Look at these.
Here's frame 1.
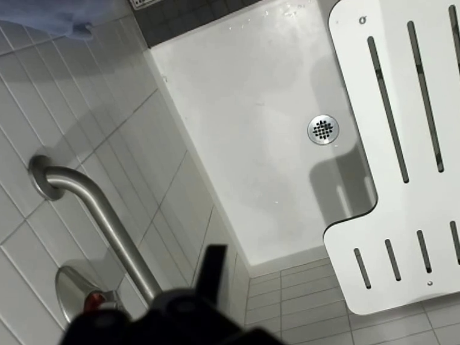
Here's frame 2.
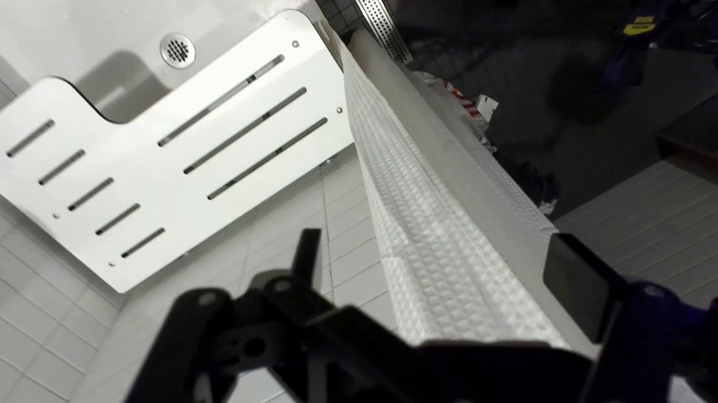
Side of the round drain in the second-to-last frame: right.
